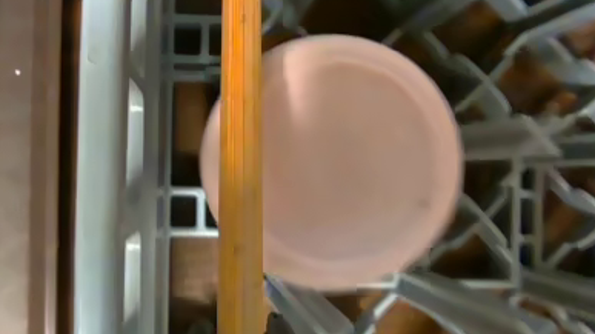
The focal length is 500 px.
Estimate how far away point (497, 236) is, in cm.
20.0
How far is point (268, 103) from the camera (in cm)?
10.5
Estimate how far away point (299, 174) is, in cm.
10.5
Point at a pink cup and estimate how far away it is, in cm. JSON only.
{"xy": [362, 173], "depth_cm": 10.5}
